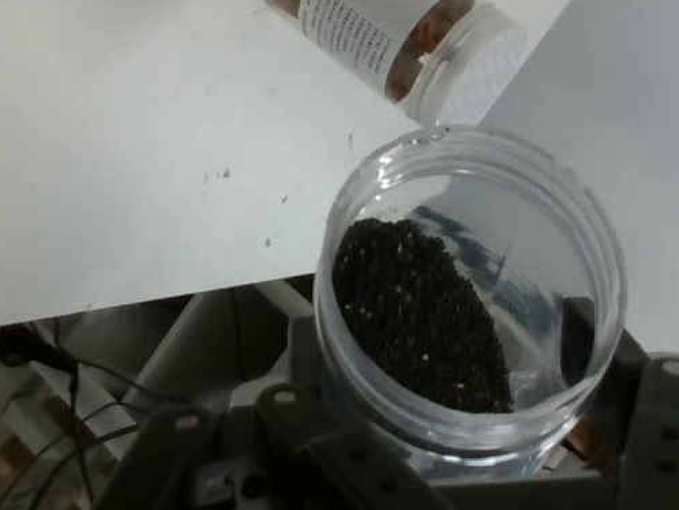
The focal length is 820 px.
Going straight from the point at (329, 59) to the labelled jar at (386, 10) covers 14.7 cm.
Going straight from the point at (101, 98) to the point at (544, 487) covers 31.1 cm.
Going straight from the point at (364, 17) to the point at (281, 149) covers 18.3 cm.
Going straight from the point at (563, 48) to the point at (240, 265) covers 62.6 cm.
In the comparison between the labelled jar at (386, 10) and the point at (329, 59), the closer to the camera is the labelled jar at (386, 10).
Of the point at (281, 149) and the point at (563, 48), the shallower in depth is the point at (281, 149).
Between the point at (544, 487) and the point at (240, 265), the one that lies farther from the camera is the point at (240, 265).
